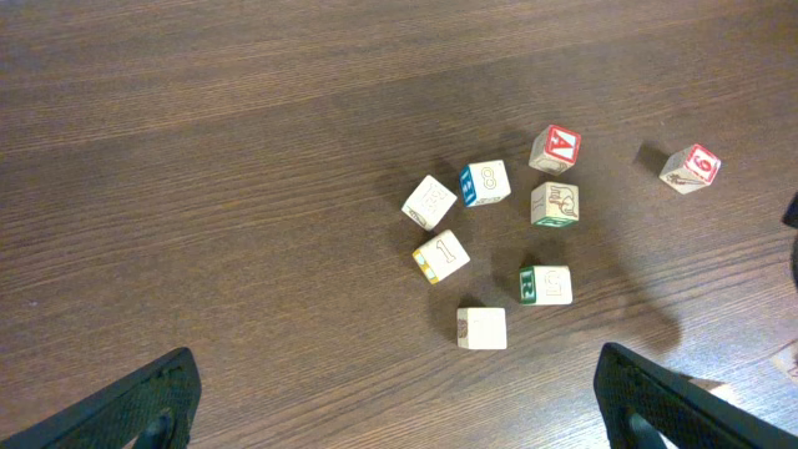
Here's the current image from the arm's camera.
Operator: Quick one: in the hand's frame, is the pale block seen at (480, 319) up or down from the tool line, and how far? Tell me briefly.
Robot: The gripper should go 128 mm down.
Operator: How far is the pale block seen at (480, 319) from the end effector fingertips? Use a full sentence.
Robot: The gap between the jaw tips and the pale block seen at (480, 319) is about 224 mm.
